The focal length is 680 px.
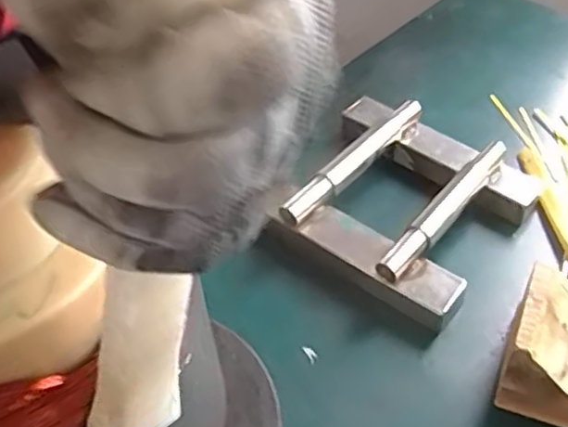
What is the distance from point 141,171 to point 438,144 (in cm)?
48.2

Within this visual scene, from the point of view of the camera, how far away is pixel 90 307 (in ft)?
0.943

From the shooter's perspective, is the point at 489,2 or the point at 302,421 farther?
the point at 489,2

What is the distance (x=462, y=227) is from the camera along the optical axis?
564 mm

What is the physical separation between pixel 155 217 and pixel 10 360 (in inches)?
6.01

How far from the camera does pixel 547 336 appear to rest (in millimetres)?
420

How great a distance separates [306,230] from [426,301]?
110 mm

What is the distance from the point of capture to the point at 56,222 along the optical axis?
178mm

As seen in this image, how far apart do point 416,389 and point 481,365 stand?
0.051m

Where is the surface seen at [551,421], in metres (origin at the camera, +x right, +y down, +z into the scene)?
(0.178, 0.140, 0.431)

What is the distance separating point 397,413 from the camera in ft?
1.494

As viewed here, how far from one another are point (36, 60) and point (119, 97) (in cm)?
12.2

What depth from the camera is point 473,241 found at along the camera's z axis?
555 millimetres

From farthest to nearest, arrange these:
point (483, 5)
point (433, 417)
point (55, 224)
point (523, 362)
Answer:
point (483, 5), point (433, 417), point (523, 362), point (55, 224)

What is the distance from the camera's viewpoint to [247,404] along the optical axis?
0.447m

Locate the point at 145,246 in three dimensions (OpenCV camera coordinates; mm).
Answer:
(-33, 8, 175)

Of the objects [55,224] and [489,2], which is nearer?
[55,224]

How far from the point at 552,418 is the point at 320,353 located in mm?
166

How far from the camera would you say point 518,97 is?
690 millimetres

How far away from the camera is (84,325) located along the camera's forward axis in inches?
11.39

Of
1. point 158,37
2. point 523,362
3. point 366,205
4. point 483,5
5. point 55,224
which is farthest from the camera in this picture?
point 483,5

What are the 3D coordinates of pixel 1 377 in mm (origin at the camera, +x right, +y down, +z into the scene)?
(-107, 63, 287)

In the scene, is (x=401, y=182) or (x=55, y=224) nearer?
(x=55, y=224)
